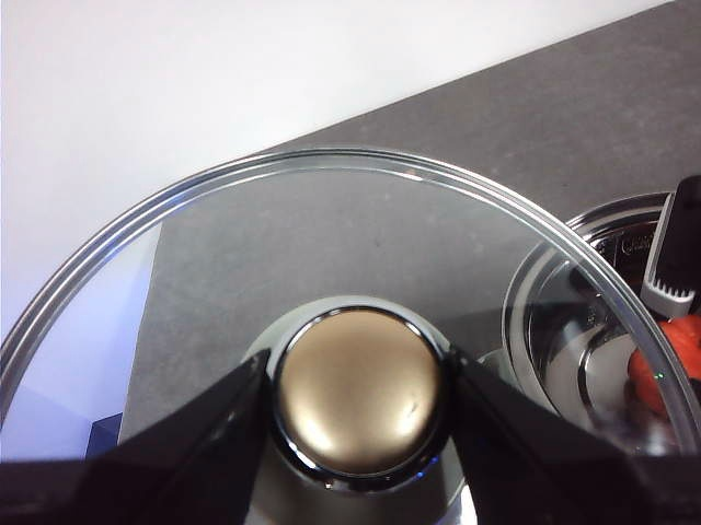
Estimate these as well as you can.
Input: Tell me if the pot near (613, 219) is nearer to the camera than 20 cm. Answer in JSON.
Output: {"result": false}
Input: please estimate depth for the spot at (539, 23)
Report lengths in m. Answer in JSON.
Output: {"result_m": 0.753}
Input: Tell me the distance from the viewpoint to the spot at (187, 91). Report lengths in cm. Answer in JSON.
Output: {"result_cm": 75.3}
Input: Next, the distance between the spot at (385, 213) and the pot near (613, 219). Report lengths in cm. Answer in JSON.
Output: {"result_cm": 32.8}
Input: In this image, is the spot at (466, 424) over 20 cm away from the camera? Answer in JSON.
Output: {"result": false}
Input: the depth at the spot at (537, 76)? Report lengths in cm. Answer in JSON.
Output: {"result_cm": 75.3}
